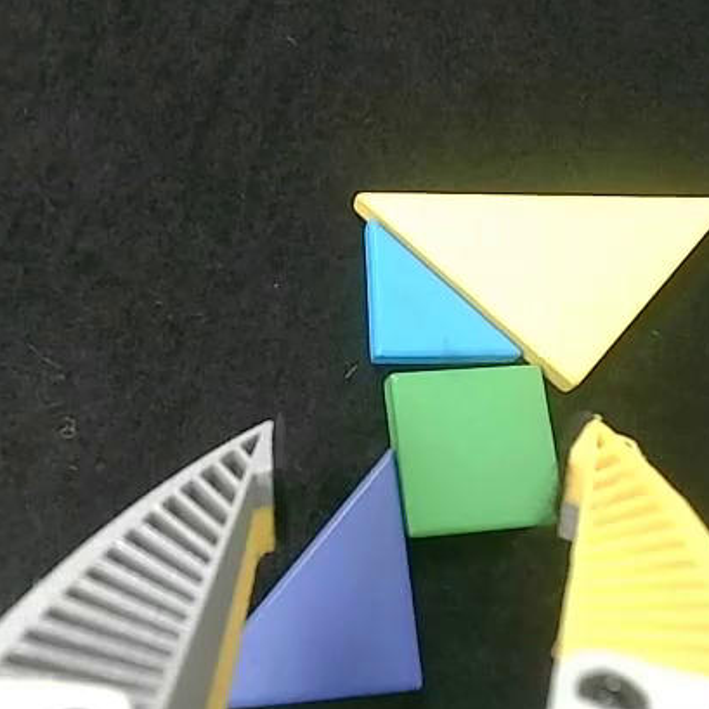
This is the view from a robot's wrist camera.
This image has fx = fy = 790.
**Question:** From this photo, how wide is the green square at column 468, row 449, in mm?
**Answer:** Best guess: 35 mm.

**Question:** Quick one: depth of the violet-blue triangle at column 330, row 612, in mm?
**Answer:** Somewhere near 157 mm.

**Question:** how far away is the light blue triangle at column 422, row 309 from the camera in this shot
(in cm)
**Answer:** Roughly 18.3 cm.

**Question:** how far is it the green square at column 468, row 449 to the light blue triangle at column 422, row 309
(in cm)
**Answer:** Around 3.4 cm, point to point.

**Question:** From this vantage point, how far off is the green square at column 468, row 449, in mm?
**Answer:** Close to 172 mm.

